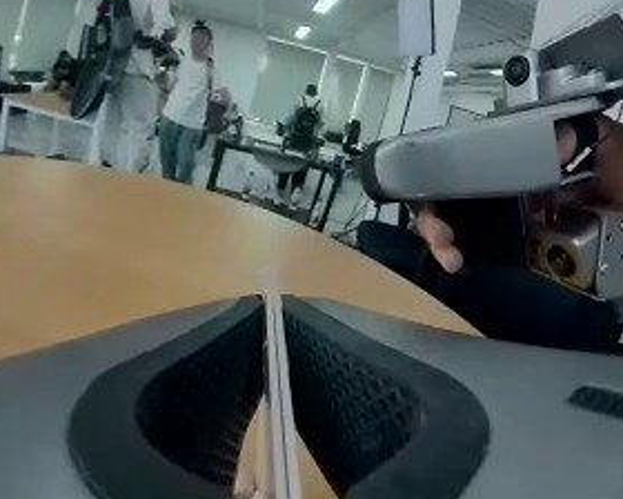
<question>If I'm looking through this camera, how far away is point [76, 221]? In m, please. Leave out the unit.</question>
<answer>0.368</answer>
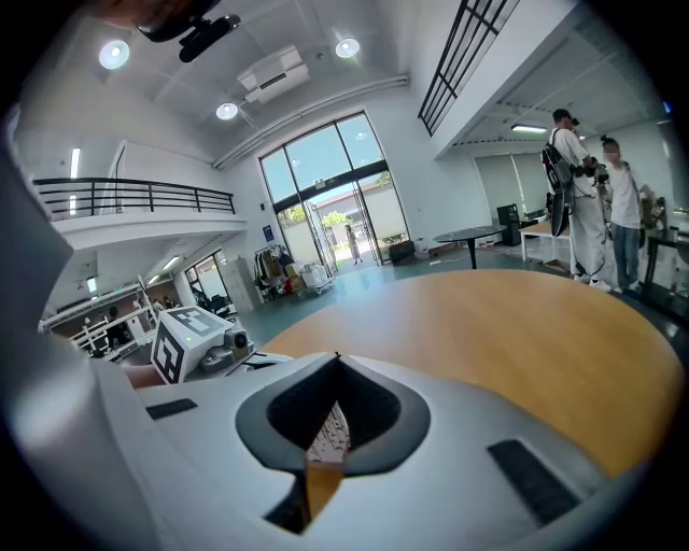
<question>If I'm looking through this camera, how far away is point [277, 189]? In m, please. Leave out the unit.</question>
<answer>4.046</answer>
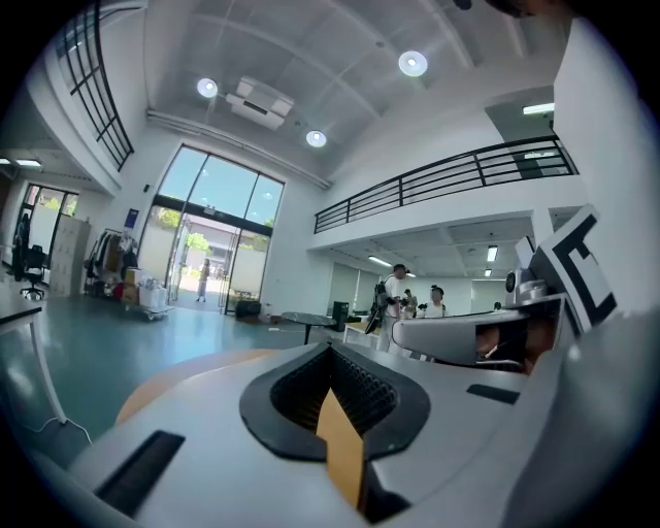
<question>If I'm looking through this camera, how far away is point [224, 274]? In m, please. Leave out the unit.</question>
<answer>3.629</answer>
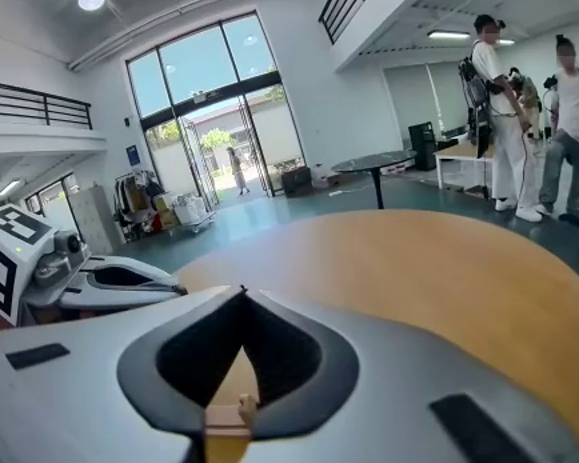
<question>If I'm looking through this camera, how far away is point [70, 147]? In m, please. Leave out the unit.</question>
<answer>2.061</answer>
